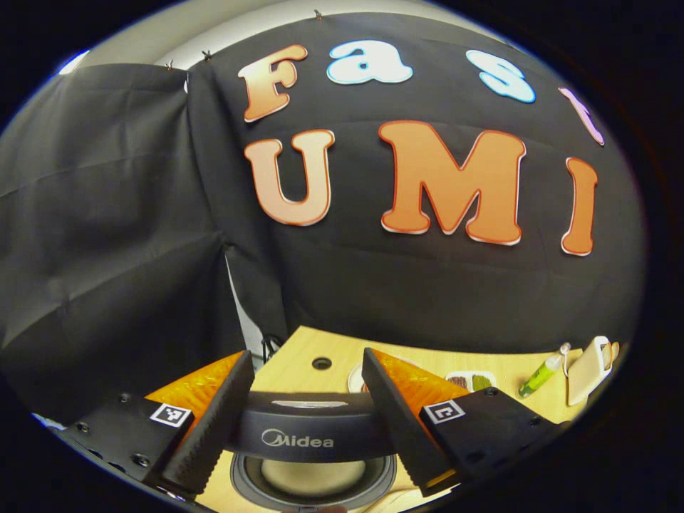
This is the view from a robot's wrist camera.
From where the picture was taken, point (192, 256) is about 70.0 centimeters away.
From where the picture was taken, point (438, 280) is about 53.2 centimeters away.
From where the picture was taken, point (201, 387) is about 8.0 centimeters away.
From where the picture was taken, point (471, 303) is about 53.0 centimeters away.
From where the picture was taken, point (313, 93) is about 45.7 centimeters away.
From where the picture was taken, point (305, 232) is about 62.8 centimeters away.
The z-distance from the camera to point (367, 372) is 13.8 centimeters.
